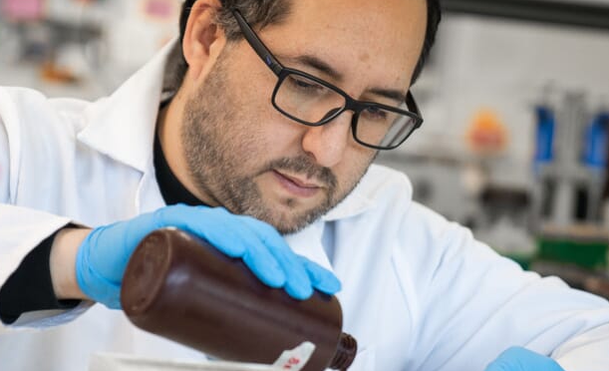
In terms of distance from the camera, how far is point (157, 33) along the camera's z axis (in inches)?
218

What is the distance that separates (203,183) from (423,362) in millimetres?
455

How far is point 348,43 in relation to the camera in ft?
5.79

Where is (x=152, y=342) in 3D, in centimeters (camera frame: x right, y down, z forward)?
(-22, 23, 182)

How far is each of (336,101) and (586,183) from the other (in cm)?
253

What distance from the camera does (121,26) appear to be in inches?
220

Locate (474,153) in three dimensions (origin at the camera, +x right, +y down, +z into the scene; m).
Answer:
(0.84, -0.16, 6.26)

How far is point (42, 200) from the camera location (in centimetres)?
193

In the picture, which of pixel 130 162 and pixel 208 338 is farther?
pixel 130 162

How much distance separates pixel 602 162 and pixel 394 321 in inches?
123

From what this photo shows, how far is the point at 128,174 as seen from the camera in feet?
6.37

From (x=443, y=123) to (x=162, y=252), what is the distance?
5412 mm

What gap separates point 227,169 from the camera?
1.89 meters

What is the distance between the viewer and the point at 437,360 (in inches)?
78.5

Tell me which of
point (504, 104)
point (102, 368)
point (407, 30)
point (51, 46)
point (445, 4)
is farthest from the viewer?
point (504, 104)

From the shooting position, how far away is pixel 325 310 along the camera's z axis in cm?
121

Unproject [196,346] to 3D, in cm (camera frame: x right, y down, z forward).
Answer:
(-10, 15, 113)

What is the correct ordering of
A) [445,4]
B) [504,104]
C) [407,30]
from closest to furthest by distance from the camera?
[407,30] → [445,4] → [504,104]

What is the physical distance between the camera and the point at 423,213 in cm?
215

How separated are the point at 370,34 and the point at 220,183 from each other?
1.10 ft

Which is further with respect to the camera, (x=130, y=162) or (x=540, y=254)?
(x=540, y=254)

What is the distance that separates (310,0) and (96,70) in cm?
283

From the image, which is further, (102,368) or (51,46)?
(51,46)
